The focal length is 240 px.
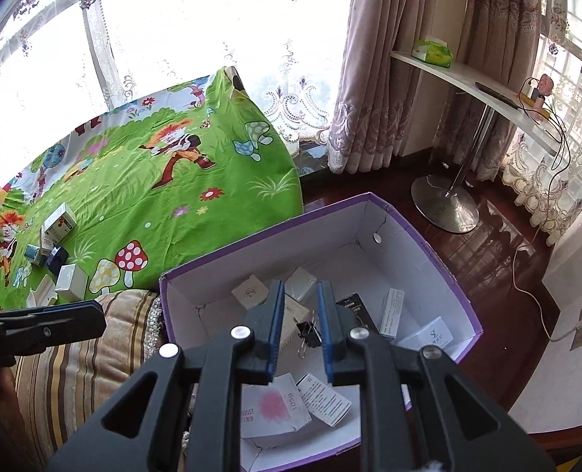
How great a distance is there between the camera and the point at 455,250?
3.220ft

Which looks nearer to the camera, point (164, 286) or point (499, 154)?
point (164, 286)

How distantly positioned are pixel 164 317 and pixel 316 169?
1.04 m

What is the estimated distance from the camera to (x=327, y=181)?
3.965 ft

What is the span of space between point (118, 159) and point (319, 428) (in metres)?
0.64

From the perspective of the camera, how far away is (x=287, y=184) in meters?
0.34

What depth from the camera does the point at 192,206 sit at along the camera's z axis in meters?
0.33

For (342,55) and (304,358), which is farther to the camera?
(342,55)

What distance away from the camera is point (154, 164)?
15.81 inches

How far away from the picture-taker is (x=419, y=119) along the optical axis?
1.05 m

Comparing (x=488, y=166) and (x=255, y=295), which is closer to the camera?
(x=255, y=295)

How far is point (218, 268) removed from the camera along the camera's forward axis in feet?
0.94

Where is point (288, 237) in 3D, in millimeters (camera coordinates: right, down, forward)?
(-3, 2, 309)

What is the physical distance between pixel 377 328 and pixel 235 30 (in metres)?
0.88

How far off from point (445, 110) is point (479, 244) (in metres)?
0.81

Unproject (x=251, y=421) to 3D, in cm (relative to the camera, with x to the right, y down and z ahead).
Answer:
(-4.8, 21.5, 21.2)

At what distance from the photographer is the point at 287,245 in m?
0.32

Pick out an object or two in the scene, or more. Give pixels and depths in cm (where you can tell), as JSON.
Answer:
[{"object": "purple cardboard box", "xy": [259, 231], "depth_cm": 28.1}, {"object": "green cartoon sheet", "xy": [142, 185], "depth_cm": 36.5}, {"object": "white box", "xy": [70, 282]}, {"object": "black binder clip", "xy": [310, 335], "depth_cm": 29.4}]
